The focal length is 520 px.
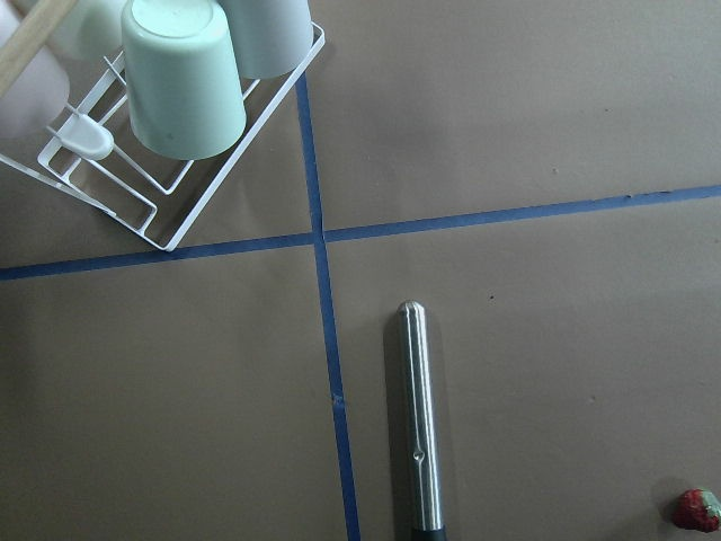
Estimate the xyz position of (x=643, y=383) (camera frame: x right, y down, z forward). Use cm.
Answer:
(23.0, 9.0, 42.6)

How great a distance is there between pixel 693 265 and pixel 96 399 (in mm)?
500

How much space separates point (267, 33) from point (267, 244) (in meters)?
0.164

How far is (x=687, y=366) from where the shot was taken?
1.406ft

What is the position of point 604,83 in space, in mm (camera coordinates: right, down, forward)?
(210, -164, 452)

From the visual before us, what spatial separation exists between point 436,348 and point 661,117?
279 mm

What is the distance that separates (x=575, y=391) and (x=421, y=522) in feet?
0.525

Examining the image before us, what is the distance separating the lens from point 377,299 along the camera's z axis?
42.9 cm

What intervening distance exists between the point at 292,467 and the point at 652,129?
0.413 meters

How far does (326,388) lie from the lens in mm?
421

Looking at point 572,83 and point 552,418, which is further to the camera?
point 572,83

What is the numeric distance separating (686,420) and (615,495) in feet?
0.276

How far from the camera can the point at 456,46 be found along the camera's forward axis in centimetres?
45.2

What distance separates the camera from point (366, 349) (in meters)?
0.424

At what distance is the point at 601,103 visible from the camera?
0.450 metres

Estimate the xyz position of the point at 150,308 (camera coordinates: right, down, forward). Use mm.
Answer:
(-170, 28, 424)

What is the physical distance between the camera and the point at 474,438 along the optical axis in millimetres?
419

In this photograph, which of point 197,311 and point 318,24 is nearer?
point 197,311

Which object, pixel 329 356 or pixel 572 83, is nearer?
pixel 329 356

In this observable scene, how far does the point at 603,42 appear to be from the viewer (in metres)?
0.456

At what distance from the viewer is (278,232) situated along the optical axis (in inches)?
17.03
